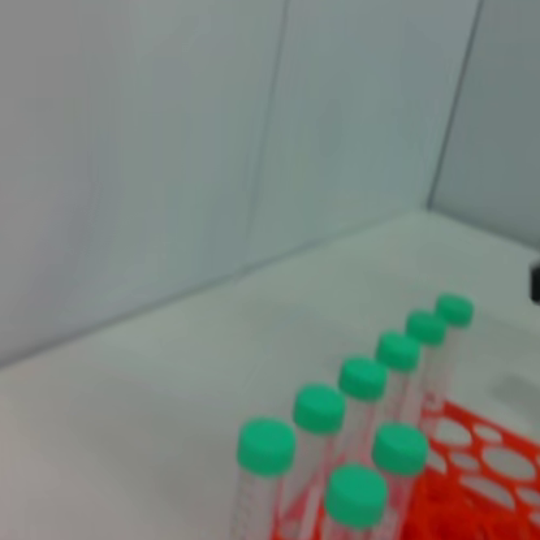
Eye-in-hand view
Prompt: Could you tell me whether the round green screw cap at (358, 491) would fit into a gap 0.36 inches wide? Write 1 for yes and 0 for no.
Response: 0

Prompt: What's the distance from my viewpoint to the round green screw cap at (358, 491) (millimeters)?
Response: The round green screw cap at (358, 491) sits about 262 millimeters away.

